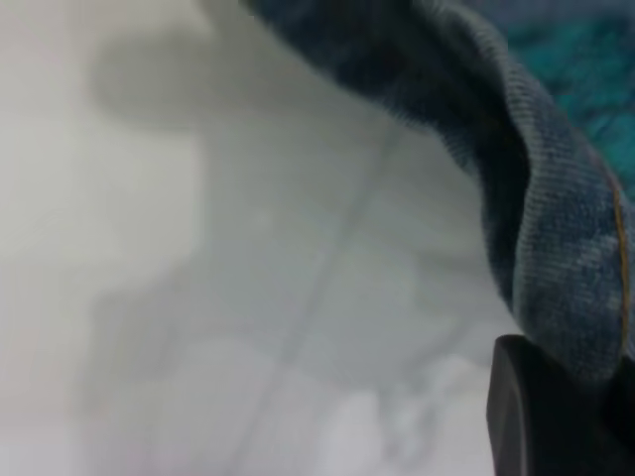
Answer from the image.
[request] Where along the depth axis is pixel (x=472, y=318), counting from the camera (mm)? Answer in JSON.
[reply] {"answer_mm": 229}
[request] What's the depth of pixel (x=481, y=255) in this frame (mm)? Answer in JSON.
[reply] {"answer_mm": 225}
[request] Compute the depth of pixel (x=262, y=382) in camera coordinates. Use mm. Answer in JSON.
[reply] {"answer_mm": 222}
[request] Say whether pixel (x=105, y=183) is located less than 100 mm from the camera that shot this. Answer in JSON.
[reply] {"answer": false}
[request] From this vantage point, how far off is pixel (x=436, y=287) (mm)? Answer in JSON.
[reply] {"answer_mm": 224}
